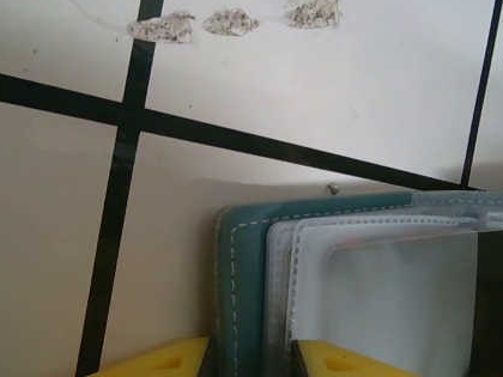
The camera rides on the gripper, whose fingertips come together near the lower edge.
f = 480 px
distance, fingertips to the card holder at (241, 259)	0.9in.
